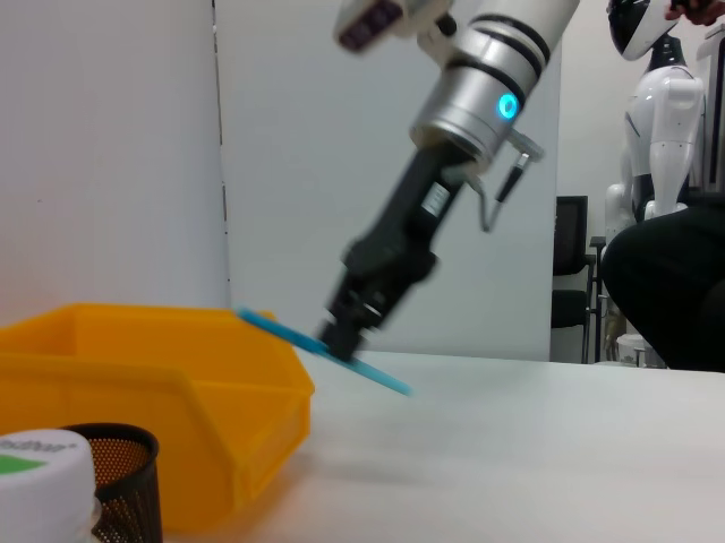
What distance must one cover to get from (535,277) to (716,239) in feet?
1.54

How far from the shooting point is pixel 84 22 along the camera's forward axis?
0.60 meters

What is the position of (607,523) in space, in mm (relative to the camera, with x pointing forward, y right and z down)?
(457, 166, 164)

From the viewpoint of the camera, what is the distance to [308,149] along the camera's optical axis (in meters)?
0.83

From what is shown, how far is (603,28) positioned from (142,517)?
98.94 inches

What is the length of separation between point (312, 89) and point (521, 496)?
0.53 m

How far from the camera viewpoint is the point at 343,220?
2.750 ft

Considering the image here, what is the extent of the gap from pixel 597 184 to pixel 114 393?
237.4 cm

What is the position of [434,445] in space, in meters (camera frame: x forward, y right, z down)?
(0.577, 0.066, 0.143)

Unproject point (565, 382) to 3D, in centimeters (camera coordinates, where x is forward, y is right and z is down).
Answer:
(71.5, 21.8, 11.2)

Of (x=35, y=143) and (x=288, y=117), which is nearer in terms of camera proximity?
(x=35, y=143)

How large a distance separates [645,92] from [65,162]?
1636 mm

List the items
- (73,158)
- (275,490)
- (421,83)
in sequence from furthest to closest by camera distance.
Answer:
(421,83)
(73,158)
(275,490)

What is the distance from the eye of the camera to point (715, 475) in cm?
51.8

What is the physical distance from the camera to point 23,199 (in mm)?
539

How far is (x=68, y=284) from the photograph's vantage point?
0.59 meters

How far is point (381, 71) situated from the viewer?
791mm

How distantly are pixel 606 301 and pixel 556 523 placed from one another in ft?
7.13

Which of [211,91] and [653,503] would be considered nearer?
[653,503]

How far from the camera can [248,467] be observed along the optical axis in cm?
43.3

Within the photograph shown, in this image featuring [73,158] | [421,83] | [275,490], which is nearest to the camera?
[275,490]

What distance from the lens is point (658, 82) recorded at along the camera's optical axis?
1764 mm
